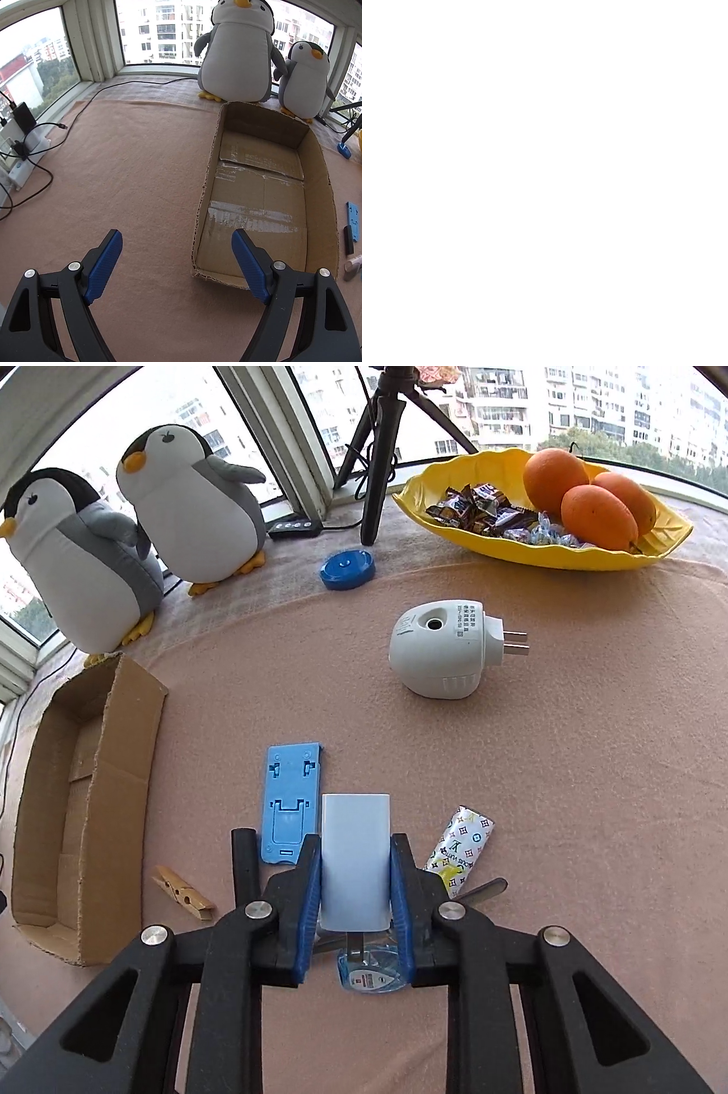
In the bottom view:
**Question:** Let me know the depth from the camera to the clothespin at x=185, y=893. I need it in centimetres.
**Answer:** Roughly 19.0 cm from the viewpoint.

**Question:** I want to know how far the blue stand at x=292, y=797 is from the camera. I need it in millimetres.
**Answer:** That's 207 mm.

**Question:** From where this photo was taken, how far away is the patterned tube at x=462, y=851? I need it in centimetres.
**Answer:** The patterned tube at x=462, y=851 sits about 16.4 cm away.

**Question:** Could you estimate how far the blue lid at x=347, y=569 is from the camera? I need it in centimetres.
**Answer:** Looks like 28.0 cm.

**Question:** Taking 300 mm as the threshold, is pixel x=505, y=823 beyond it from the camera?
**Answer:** No.

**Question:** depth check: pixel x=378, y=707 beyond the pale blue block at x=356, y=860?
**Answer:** Yes.

